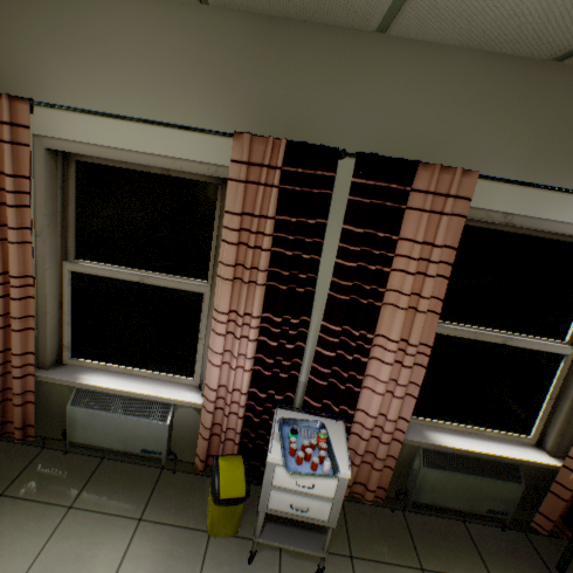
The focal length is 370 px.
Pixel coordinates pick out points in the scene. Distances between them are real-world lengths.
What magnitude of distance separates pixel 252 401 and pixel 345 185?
164cm

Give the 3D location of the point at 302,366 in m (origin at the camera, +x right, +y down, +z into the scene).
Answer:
(0.11, 0.59, 2.78)

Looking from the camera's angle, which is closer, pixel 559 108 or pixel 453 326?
pixel 559 108

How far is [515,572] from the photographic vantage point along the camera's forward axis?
2.78 metres

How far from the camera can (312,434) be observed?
8.04 ft

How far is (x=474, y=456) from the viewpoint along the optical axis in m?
2.96

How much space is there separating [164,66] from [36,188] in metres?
1.17

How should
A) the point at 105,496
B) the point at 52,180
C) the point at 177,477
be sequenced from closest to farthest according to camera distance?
the point at 52,180, the point at 105,496, the point at 177,477

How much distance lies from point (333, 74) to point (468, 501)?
3198mm

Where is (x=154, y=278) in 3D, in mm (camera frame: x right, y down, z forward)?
(-977, -57, 2719)

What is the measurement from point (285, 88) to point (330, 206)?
76 cm

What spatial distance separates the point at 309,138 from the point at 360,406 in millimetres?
1859

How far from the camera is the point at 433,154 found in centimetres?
237

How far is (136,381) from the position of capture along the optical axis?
287 cm

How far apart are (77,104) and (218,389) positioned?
82.7 inches

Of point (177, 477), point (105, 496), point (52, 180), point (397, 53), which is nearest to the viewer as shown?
point (397, 53)

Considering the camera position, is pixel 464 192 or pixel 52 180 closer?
pixel 464 192

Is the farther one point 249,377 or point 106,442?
point 106,442

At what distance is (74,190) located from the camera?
2598 millimetres

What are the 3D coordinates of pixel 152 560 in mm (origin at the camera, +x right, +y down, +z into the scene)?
(-856, 1743, 2335)

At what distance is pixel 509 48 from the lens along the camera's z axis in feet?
6.91

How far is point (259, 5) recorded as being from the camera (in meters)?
2.02

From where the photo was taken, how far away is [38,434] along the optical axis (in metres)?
2.99
